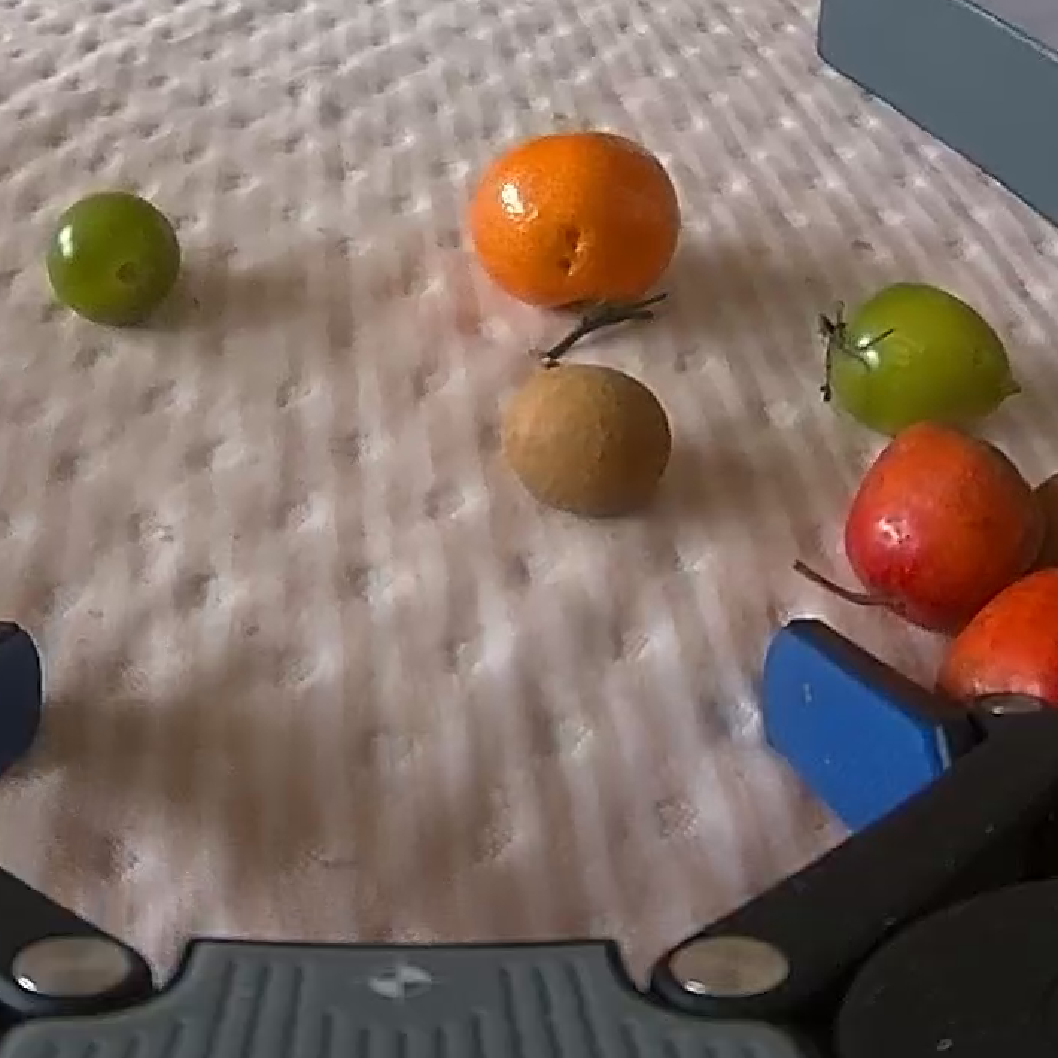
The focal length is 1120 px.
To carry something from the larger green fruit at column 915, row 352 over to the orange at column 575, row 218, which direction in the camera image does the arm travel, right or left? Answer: left
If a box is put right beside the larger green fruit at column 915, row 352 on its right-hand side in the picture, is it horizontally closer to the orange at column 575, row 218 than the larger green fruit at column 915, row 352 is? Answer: no
